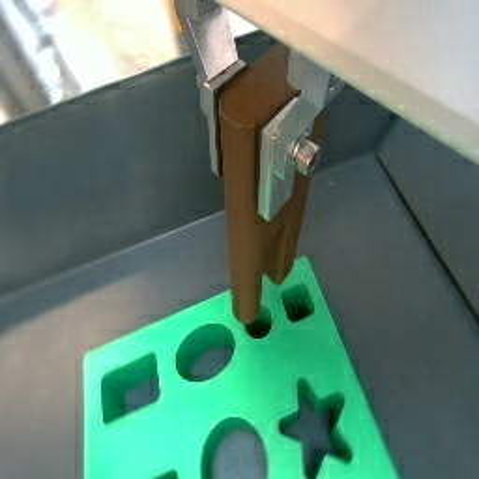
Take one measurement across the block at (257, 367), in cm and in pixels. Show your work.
Actual span ≈ 24.1 cm
Endpoints: (83, 367), (352, 367)
Span in pixels = 352 - 83 = 269 px
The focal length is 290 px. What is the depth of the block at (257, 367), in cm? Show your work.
Distance from the camera = focal length × actual span / span in pixels = 290 × 24.1 / 269 = 26.0 cm
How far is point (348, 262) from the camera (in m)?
0.336
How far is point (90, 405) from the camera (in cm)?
25.5
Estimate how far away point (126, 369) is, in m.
0.273
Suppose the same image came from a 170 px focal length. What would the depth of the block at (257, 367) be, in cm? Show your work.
Distance from the camera = focal length × actual span / span in pixels = 170 × 24.1 / 269 = 15.2 cm
